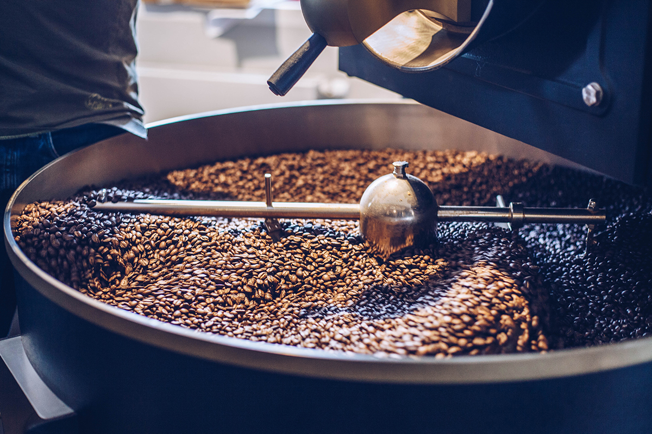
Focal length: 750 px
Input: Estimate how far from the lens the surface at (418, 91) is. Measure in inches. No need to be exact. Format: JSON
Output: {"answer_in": 36}
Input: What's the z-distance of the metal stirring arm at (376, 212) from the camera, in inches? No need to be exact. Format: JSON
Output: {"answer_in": 35}
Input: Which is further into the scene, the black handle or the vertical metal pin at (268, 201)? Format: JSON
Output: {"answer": "vertical metal pin"}
